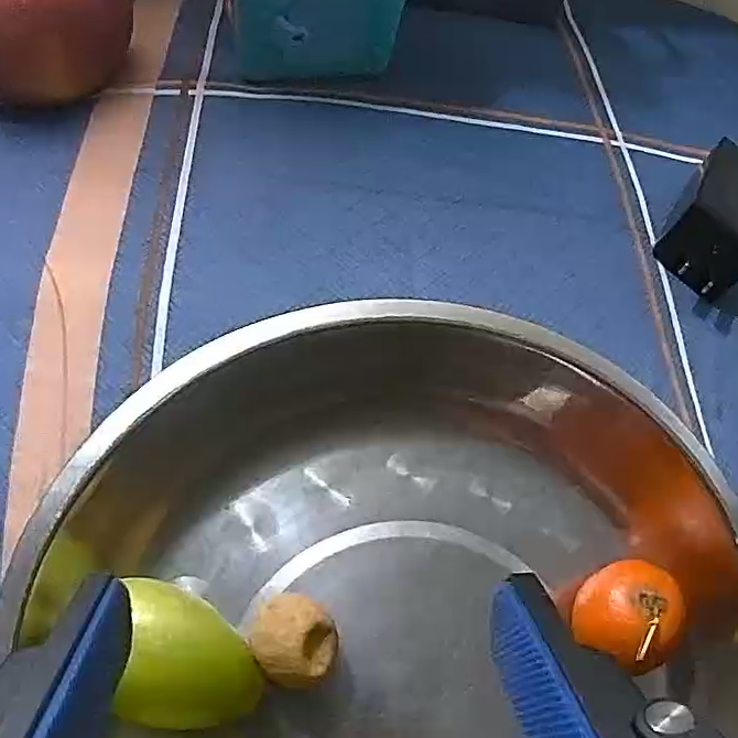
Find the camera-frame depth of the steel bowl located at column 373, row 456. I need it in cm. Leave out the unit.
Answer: 21.6
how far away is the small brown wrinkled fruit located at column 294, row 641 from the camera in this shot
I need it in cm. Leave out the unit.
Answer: 17.2
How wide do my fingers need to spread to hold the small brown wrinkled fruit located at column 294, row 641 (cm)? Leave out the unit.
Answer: 2.3
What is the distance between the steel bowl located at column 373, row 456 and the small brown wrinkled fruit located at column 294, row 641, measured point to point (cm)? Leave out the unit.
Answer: 6.9
